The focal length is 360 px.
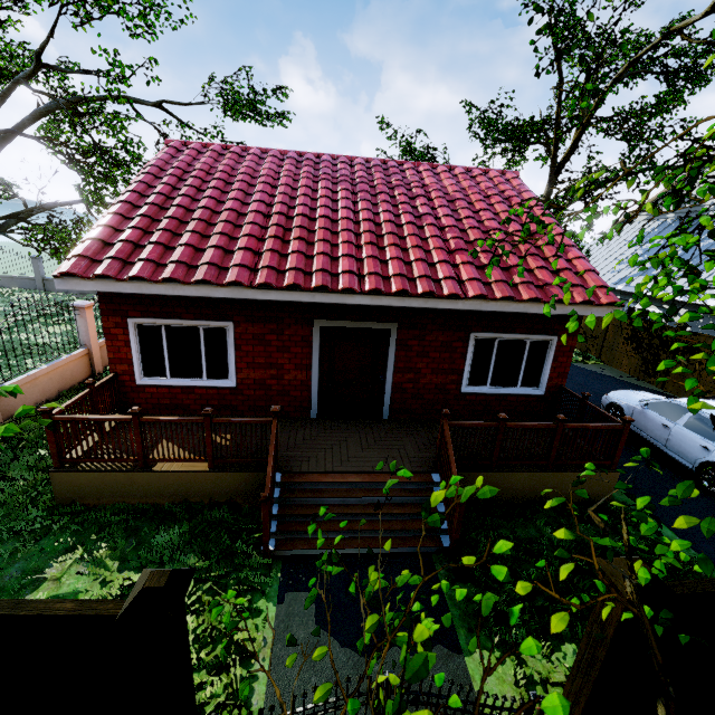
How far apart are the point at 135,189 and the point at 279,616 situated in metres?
8.84

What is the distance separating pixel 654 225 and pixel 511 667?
23.0 m

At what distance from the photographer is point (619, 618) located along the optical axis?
99.3 inches

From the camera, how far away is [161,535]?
5598 millimetres

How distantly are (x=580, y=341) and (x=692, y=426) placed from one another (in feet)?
25.2

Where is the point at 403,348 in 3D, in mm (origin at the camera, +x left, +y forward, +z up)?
(-1004, 7738, 206)

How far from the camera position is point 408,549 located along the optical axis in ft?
18.4

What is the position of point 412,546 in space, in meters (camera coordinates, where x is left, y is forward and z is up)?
(-0.86, 5.58, -2.96)

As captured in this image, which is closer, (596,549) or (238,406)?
(596,549)

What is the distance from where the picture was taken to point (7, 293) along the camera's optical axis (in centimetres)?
2192

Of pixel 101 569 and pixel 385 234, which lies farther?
pixel 385 234

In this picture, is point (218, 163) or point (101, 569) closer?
point (101, 569)

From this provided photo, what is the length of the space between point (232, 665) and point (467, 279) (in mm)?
6910

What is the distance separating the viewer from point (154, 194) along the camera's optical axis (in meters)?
8.00

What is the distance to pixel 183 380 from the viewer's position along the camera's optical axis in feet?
24.7

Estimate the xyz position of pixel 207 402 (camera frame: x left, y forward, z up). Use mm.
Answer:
(3252, 7738, -979)

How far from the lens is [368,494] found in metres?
5.99

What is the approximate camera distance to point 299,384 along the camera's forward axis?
7.80 metres

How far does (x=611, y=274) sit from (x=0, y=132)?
33.6 metres

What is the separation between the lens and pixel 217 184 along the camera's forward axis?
857 cm

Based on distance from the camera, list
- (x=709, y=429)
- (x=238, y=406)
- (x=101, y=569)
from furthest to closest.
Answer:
(x=709, y=429), (x=238, y=406), (x=101, y=569)

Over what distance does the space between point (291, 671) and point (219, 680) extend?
2.50 feet

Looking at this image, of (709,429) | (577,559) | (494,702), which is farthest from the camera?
(709,429)
